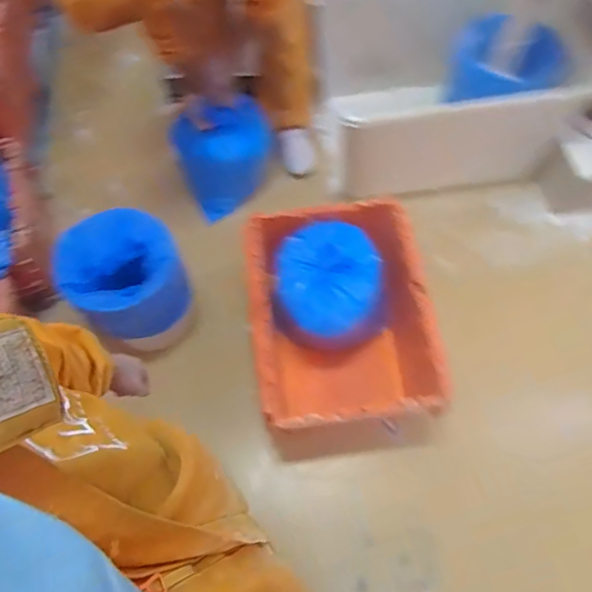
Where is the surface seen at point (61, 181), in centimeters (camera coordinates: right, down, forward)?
(-97.1, -47.4, 211.3)

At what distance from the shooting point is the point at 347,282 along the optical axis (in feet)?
4.572

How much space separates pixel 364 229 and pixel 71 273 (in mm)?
829

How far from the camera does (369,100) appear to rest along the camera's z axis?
2034mm

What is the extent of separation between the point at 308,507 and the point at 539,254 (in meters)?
1.344

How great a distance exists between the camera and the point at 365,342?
1.594 meters

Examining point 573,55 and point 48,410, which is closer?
point 48,410

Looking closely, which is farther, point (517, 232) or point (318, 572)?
point (517, 232)

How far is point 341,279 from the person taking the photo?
1394 millimetres

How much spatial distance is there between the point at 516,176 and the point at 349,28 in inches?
32.19

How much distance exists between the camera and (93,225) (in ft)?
4.583

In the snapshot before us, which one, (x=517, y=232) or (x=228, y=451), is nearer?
(x=228, y=451)

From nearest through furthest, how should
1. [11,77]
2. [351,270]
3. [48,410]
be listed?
[48,410] → [351,270] → [11,77]

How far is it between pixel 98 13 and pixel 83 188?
1181mm

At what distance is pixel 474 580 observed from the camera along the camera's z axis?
1.813 m

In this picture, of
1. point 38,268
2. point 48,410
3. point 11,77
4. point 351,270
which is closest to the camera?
point 48,410

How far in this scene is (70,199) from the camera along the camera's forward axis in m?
2.093

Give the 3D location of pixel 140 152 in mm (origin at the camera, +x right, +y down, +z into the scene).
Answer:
(-650, -599, 2137)

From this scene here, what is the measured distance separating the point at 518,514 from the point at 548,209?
3.784ft

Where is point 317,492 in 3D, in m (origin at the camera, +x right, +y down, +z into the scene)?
(0.063, 0.566, 1.469)

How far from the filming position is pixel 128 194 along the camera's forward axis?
209.7cm

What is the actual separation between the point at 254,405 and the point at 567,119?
1.354 metres

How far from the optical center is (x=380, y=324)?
157.7 centimetres
